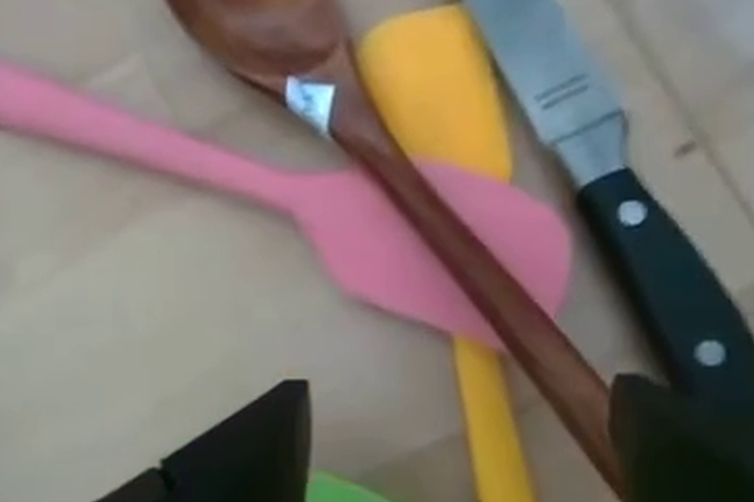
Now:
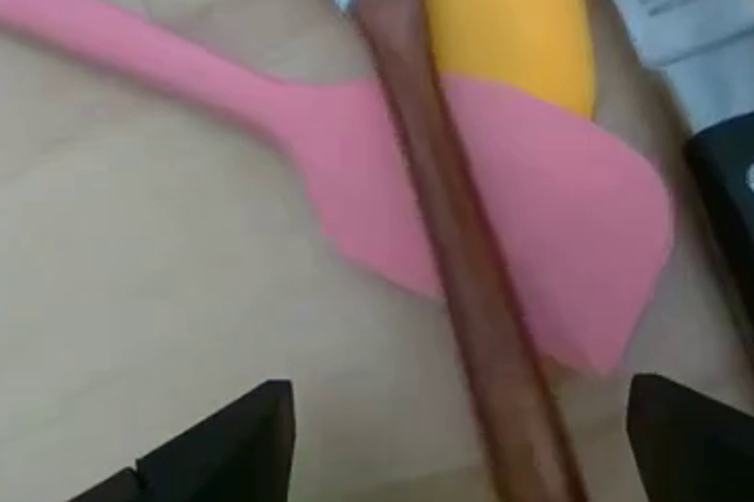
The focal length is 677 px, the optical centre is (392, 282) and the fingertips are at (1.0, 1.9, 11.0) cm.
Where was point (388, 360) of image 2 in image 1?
[384, 370]
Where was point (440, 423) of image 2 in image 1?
[426, 408]
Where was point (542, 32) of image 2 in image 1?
[472, 130]
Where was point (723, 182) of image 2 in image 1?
[604, 218]
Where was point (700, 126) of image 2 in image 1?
[584, 182]
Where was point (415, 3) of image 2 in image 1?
[375, 118]
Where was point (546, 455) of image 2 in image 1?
[508, 421]
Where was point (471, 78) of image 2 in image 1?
[429, 164]
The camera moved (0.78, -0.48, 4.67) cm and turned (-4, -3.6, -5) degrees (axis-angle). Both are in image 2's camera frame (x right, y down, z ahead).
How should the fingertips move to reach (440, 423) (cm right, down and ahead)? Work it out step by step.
Match in image 1: (426, 408)
Lens distortion: small
Without the rotation = (426, 408) rotated by (4, 3.6, 5) degrees = (459, 364)
Shift in y = 364 - 423 = -59 px
Pixels from centre = 364 - 282 = 82 px
Depth = (focal length * move down - pixels from centre * move ahead) / shift = (677 * (-0.48) - 82 * 4.67) / (-59) = (-324.96 - 382.94) / (-59) = -707.9 / (-59) = 12.0 cm
Right of the camera = (x - centre x) * depth / focal length = (440 - 392) * 12.0 / 677 = 0.9 cm
Down from the camera = (y - centre y) * depth / focal length = (423 - 282) * 12.0 / 677 = 2.5 cm
From the fingertips = (right, down, depth) - fingertips = (0.9, 2.5, 12.0) - (1.0, 1.9, 11.0) = (-0.1, 0.6, 1.0) cm
Between the fingers? maybe
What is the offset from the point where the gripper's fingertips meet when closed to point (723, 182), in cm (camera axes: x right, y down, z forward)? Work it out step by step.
Match in image 1: (604, 218)
Lens distortion: small
Without the rotation = (604, 218) rotated by (4, 3.6, 5) degrees = (661, 189)
Shift in x = 661 - 723 = -62 px
Pixels from centre = 661 - 392 = 269 px
Depth = (focal length * move right - pixels from centre * move ahead) / shift = (677 * 0.78 - 269 * 4.67) / (-62) = (528.06 - 1256.23) / (-62) = -728.17 / (-62) = 11.7 cm
Right of the camera = (x - centre x) * depth / focal length = (723 - 392) * 11.7 / 677 = 5.7 cm
Down from the camera = (y - centre y) * depth / focal length = (182 - 282) * 11.7 / 677 = -1.7 cm
From the fingertips = (right, down, depth) - fingertips = (5.7, -1.7, 11.7) - (1.0, 1.9, 11.0) = (4.7, -3.6, 0.7) cm
Between the fingers? no
